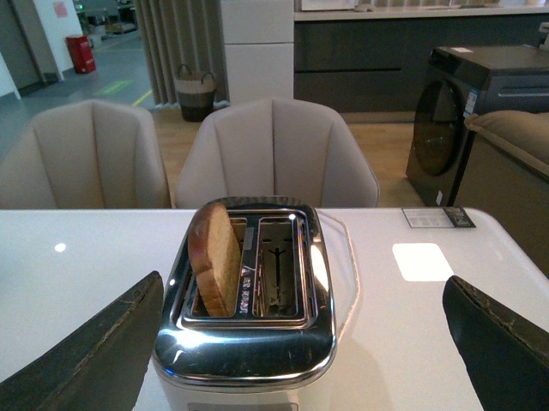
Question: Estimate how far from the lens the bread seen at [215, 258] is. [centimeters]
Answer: about 31.6 cm

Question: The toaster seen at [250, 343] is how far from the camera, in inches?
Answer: about 10.3 in

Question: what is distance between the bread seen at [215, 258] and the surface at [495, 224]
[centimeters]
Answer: about 64.6 cm

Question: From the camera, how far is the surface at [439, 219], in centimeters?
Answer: about 71.8 cm

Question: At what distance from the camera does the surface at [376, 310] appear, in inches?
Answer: about 20.6 in

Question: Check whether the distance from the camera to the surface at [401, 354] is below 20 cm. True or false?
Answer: false

